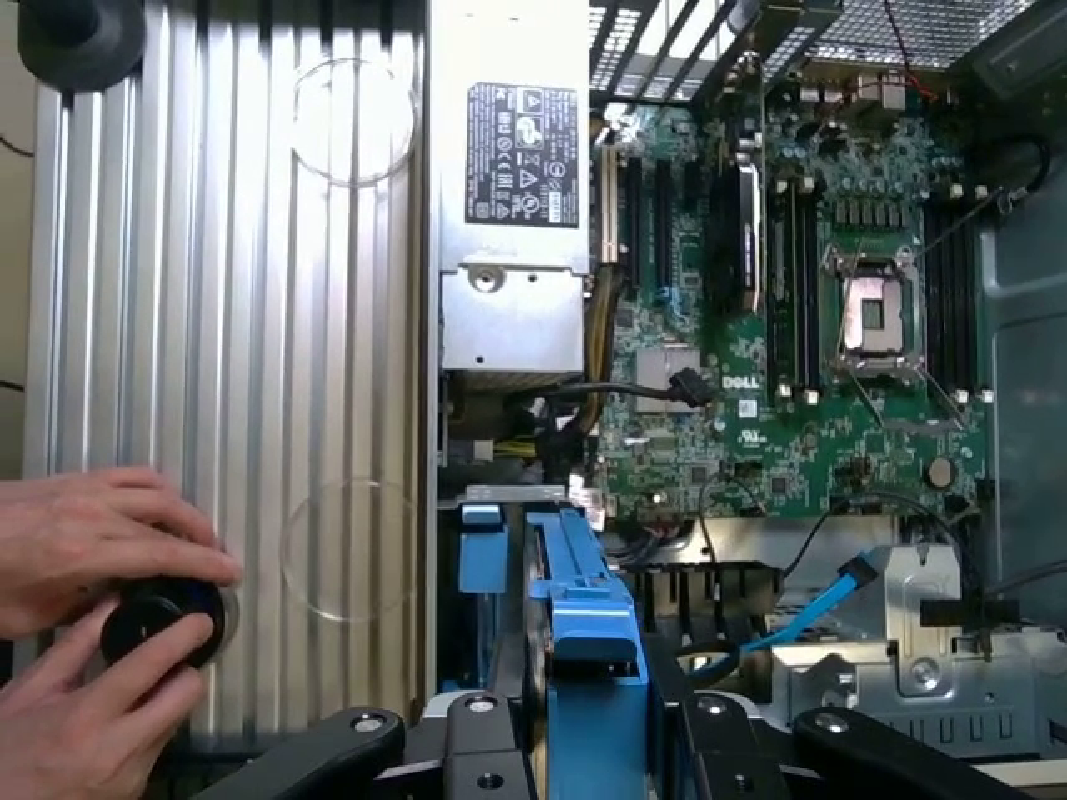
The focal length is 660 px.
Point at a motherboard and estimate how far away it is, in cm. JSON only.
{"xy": [836, 345], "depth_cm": 46.4}
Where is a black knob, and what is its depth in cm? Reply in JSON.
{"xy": [154, 604], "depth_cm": 37.3}
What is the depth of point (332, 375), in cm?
44.3
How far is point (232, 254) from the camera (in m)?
0.44
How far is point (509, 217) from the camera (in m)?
0.29
